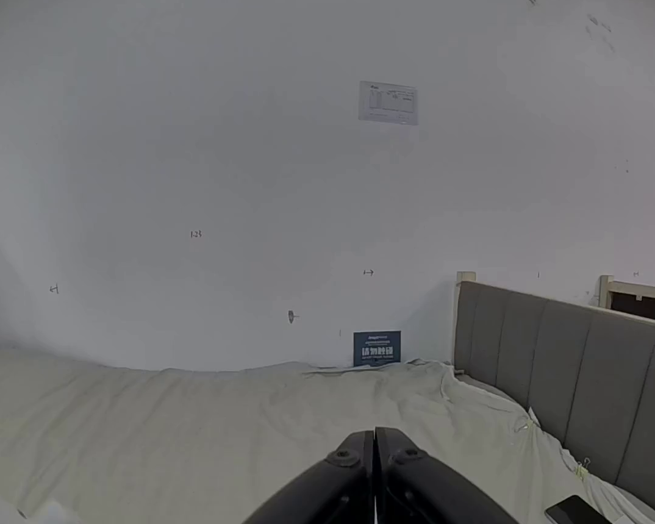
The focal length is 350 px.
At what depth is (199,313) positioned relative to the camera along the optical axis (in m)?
1.193

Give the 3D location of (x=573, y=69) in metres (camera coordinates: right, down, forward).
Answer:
(1.183, -1.003, 1.268)

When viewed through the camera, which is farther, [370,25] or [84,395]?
[370,25]

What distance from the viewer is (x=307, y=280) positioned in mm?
1222

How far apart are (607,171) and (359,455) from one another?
190.6 centimetres

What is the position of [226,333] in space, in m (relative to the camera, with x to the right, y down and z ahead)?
(-0.366, 0.249, 1.202)

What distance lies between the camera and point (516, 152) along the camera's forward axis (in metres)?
1.264

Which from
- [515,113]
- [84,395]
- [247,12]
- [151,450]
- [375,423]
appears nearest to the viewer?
[151,450]

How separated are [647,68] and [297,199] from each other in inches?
90.73

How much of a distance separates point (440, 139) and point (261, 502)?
1279mm

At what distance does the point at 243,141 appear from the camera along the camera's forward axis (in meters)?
1.187

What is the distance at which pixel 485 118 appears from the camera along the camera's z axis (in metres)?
1.248

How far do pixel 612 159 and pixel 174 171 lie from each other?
6.520ft

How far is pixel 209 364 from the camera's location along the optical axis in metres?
1.199

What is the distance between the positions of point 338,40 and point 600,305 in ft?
5.534

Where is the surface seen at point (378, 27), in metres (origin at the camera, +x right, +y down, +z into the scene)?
(0.171, -0.959, 1.202)

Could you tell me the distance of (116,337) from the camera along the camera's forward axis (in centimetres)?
116.8

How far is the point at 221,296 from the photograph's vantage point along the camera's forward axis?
47.20 inches

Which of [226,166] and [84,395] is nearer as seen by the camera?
[84,395]

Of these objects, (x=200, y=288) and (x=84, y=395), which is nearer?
(x=84, y=395)

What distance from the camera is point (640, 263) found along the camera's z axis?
1.343 m

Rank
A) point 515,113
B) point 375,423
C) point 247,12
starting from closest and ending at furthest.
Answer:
point 375,423 < point 247,12 < point 515,113

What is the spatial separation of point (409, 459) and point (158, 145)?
135.3cm
